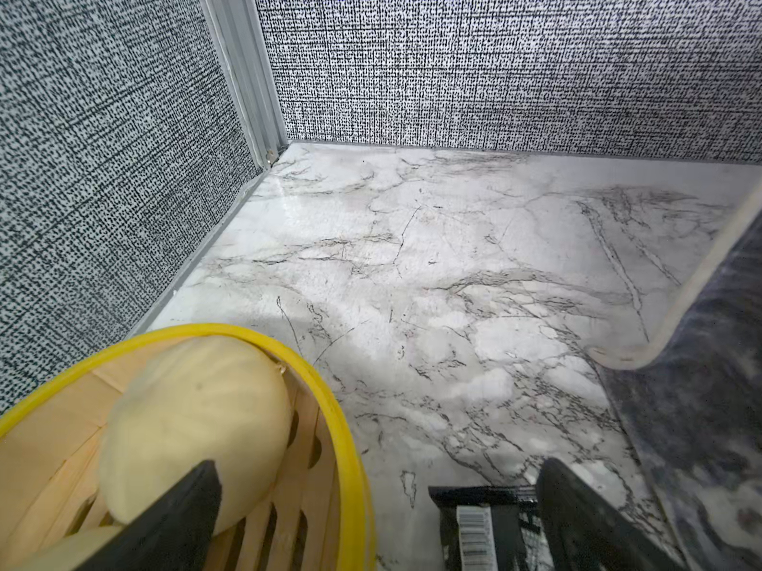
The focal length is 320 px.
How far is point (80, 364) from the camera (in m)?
0.150
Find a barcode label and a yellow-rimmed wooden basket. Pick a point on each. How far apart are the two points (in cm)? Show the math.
Barcode label: pixel (478, 529), depth ≈ 13.2 cm
Yellow-rimmed wooden basket: pixel (343, 424), depth ≈ 12.4 cm
Gap across the image ≈ 7.0 cm
Depth gap = 13.2 − 12.4 = 0.8 cm
Straight-line distance = √(gap across the image² + depth gap²) = √(7.0² + 0.8²) = 7.0 cm
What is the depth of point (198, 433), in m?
0.120
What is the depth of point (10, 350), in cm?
21.8
